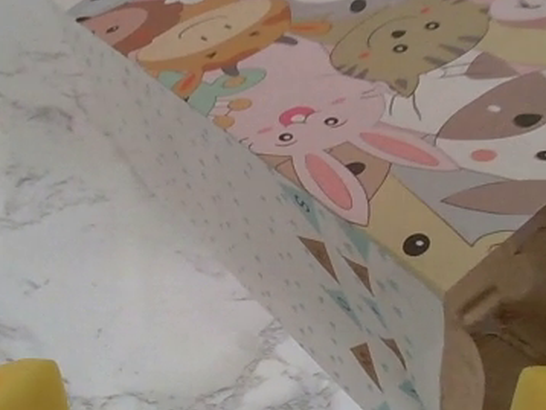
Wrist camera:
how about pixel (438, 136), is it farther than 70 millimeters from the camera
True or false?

true

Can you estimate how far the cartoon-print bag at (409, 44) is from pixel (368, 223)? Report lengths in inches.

3.0 inches

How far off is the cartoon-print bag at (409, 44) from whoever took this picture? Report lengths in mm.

183 millimeters

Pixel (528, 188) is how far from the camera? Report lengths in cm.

12.6 centimeters

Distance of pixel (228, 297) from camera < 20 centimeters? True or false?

false

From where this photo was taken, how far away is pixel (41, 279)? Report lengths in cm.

33.6 centimeters

